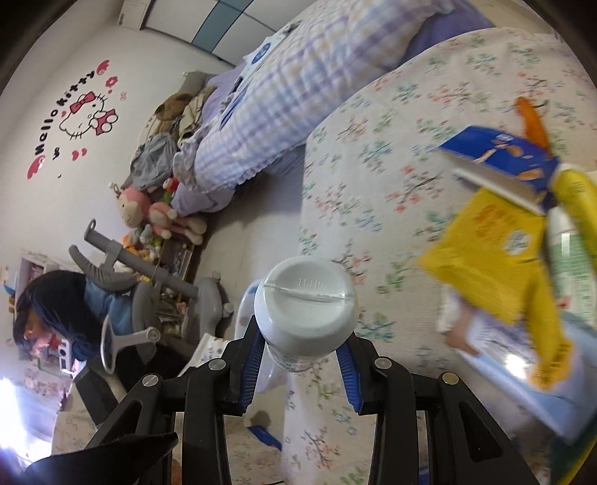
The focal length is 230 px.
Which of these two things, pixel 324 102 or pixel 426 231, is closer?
pixel 426 231

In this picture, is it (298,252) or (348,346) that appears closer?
(348,346)

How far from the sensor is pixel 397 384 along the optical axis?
0.064m

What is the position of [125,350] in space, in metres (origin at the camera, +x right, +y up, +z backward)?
(-0.718, -0.363, -0.694)

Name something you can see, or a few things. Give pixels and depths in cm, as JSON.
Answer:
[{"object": "white drink bottle", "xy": [305, 298], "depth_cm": 8.0}]

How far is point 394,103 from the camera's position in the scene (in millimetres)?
230

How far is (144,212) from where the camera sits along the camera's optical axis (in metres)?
1.303

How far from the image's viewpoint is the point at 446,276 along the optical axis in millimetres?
101

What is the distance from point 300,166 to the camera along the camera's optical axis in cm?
96.6

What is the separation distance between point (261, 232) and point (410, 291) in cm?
93.5

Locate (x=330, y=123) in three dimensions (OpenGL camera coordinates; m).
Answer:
(0.049, 0.230, -0.329)

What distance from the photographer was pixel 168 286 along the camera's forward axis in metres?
1.045

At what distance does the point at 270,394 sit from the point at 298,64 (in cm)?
95.2

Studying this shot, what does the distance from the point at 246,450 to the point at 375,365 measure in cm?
68.9

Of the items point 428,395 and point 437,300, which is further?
point 437,300

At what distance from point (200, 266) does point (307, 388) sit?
5.185 ft

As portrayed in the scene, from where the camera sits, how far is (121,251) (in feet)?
2.878

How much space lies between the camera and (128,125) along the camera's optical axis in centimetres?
130.8
